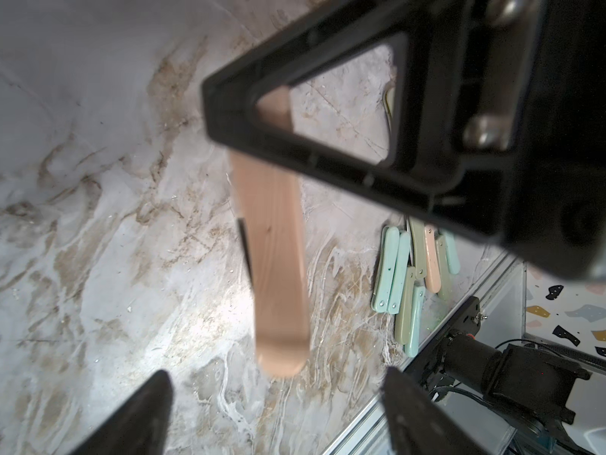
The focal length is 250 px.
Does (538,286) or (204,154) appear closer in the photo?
(204,154)

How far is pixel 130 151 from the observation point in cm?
15.3

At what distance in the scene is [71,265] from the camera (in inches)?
5.57

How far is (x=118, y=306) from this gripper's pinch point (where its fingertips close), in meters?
0.13

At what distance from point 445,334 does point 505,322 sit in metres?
0.25

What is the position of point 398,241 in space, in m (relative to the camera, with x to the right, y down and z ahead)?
(0.109, 0.016, 0.308)

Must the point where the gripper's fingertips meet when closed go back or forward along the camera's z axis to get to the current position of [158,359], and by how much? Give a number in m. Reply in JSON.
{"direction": "forward", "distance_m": 0.084}

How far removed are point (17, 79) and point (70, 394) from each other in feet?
0.58

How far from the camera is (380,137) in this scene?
0.28 meters

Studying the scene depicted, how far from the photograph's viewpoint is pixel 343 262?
0.28 m

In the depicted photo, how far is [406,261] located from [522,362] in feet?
0.60

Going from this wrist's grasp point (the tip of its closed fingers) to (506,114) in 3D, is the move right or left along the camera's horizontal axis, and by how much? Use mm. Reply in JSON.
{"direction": "right", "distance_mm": 51}

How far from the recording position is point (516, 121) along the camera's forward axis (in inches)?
2.21

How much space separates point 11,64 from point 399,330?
15.94 inches

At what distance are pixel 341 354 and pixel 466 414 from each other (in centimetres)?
41.0

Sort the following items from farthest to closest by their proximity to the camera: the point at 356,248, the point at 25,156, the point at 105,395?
the point at 356,248 → the point at 105,395 → the point at 25,156

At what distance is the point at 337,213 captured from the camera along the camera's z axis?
26.1 cm

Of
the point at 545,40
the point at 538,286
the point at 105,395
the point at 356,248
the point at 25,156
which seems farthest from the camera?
the point at 538,286

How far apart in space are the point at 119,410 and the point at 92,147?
0.14 m

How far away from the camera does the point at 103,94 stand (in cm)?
14.3

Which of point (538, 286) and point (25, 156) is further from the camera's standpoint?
point (538, 286)

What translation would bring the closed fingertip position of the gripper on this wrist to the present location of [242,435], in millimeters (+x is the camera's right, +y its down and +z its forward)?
(-47, 128, 136)

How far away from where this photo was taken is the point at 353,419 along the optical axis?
321 millimetres

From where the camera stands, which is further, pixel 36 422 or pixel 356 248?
pixel 356 248

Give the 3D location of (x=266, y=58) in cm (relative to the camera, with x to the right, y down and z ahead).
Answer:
(-1.0, -4.0, 6.5)

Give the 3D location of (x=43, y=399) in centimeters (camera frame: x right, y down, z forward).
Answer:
(-16.2, 10.0, 13.9)

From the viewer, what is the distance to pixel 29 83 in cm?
12.3
